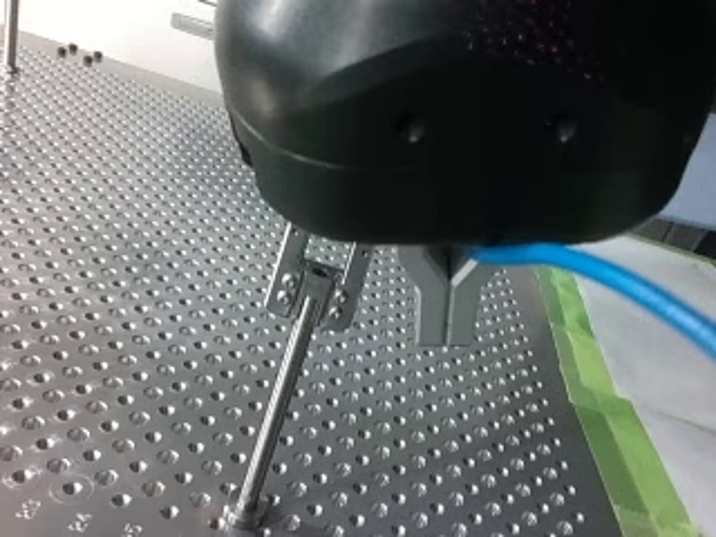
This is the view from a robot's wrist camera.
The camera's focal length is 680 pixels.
Operator: Is the surface at (553, 334) more in the foreground than the metal clip located at (314, 287)? Return a boolean.
Robot: False
Operator: I'm wondering how far the metal clip located at (314, 287) is from the thin post located at (280, 412). A rough figure will do. Use a full sentence.
Robot: The straight-line distance between the thin post located at (280, 412) and the metal clip located at (314, 287) is 6 centimetres.
Operator: What is the direct line distance between the surface at (195, 455) and the surface at (25, 428)? A rough figure will do. Use a full sentence.
Robot: The Euclidean distance from the surface at (195, 455) to the surface at (25, 428) measures 7 centimetres.
Operator: I want the depth gap: how far behind the surface at (274, 497) is the surface at (381, 415)? A rough figure will do. Use a full sentence.
Robot: The front-to-back separation from the surface at (274, 497) back to the surface at (381, 415) is 7 centimetres.
Operator: distance from camera to the thin post located at (280, 412)? A rough figure will do. Use a full sentence.
Robot: From where the picture was taken, the thin post located at (280, 412) is about 27 centimetres away.
